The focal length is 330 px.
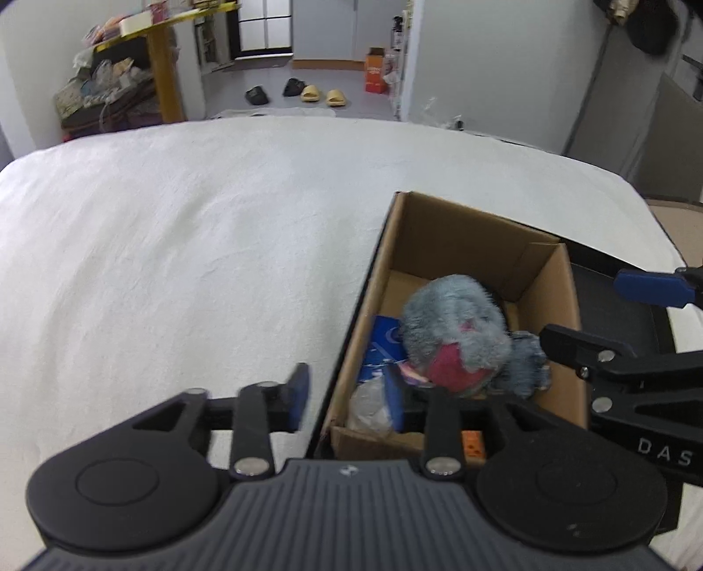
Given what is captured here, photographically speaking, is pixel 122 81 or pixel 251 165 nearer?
pixel 251 165

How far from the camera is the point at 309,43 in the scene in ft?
6.569

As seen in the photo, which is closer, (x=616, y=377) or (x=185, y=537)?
(x=185, y=537)

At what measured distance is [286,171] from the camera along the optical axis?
18.06 inches

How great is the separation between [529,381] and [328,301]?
0.197 meters

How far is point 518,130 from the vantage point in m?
1.363

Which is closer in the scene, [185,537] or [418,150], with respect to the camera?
[185,537]

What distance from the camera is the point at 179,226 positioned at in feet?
1.256

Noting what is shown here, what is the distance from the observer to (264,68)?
219.4cm

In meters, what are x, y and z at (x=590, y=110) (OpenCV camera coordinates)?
(1.216, -0.910, 1.103)

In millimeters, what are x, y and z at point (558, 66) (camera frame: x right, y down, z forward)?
(1002, -1071, 1024)

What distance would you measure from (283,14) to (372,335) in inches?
124.07

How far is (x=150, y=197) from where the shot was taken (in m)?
0.421

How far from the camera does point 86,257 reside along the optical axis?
345mm

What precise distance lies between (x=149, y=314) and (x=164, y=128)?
49.8cm

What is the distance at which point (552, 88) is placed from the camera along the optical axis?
112.5 cm

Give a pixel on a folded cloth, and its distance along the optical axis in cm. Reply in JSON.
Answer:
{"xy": [521, 366], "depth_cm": 23.1}

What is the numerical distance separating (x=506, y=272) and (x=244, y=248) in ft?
0.923
